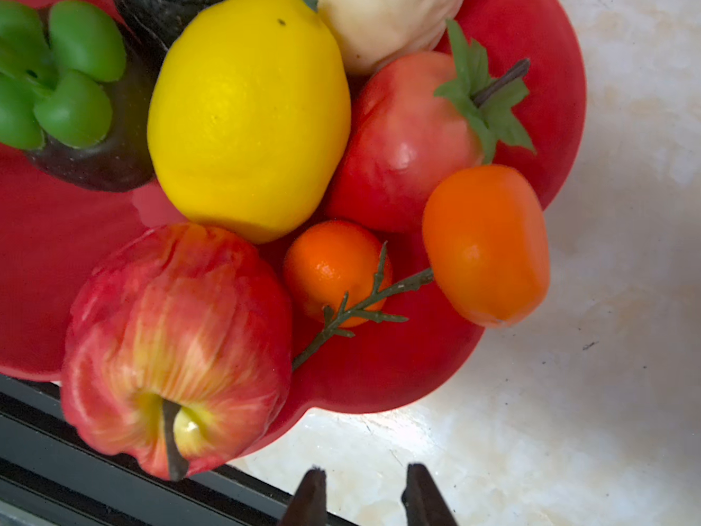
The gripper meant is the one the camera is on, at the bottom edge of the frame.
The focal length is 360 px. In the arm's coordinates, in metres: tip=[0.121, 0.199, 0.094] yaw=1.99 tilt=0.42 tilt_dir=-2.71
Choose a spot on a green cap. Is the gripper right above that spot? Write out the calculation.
Green cap: pixel (53, 90)
Where the gripper would land: (369, 384)
Gap right in the picture ~ -0.102 m
Gap up in the picture ~ 0.108 m
Picture right, in the arm's axes = (cos(yaw), sin(yaw)) = (cos(1.99), sin(1.99)) = (-0.407, 0.913)
Picture up, in the arm's axes = (-sin(yaw), cos(yaw)) = (-0.913, -0.407)
Move = gap right * picture right + gap up * picture up = -0.102 * (-0.407, 0.913) + 0.108 * (-0.913, -0.407) = (-0.057, -0.137) m
New position = tip + move = (0.121, 0.199) + (-0.057, -0.137) = (0.064, 0.062) m
Length of the move = sqrt((-0.057)**2 + (-0.137)**2) = 0.148 m
Lined up (within 0.02 m)? 0.148 >= 0.02, so no
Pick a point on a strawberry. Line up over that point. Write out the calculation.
Strawberry: pixel (407, 140)
Where the gripper would land: (369, 384)
Gap right in the picture ~ 0.012 m
Gap up in the picture ~ 0.093 m
Picture right, in the arm's axes = (cos(yaw), sin(yaw)) = (cos(1.99), sin(1.99)) = (-0.407, 0.913)
Picture up, in the arm's axes = (-sin(yaw), cos(yaw)) = (-0.913, -0.407)
Move = gap right * picture right + gap up * picture up = 0.012 * (-0.407, 0.913) + 0.093 * (-0.913, -0.407) = (-0.090, -0.027) m
New position = tip + move = (0.121, 0.199) + (-0.090, -0.027) = (0.031, 0.172) m
Length of the move = sqrt((-0.090)**2 + (-0.027)**2) = 0.094 m
Lined up before the move (within 0.02 m)? 0.094 >= 0.02, so no
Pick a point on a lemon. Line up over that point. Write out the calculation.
Lemon: pixel (251, 112)
Where the gripper would land: (369, 384)
Gap right in the picture ~ -0.035 m
Gap up in the picture ~ 0.098 m
Picture right, in the arm's axes = (cos(yaw), sin(yaw)) = (cos(1.99), sin(1.99)) = (-0.407, 0.913)
Picture up, in the arm's axes = (-sin(yaw), cos(yaw)) = (-0.913, -0.407)
Move = gap right * picture right + gap up * picture up = -0.035 * (-0.407, 0.913) + 0.098 * (-0.913, -0.407) = (-0.075, -0.072) m
New position = tip + move = (0.121, 0.199) + (-0.075, -0.072) = (0.046, 0.127) m
Length of the move = sqrt((-0.075)**2 + (-0.072)**2) = 0.104 m
Lined up before the move (within 0.02 m)? 0.104 >= 0.02, so no
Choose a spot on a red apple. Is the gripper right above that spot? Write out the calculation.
Red apple: pixel (179, 348)
Where the gripper would land: (369, 384)
Gap right in the picture ~ -0.045 m
Gap up in the picture ~ 0.036 m
Picture right, in the arm's axes = (cos(yaw), sin(yaw)) = (cos(1.99), sin(1.99)) = (-0.407, 0.913)
Picture up, in the arm's axes = (-sin(yaw), cos(yaw)) = (-0.913, -0.407)
Move = gap right * picture right + gap up * picture up = -0.045 * (-0.407, 0.913) + 0.036 * (-0.913, -0.407) = (-0.015, -0.056) m
New position = tip + move = (0.121, 0.199) + (-0.015, -0.056) = (0.106, 0.143) m
Length of the move = sqrt((-0.015)**2 + (-0.056)**2) = 0.058 m
Lined up (within 0.02 m)? 0.058 >= 0.02, so no
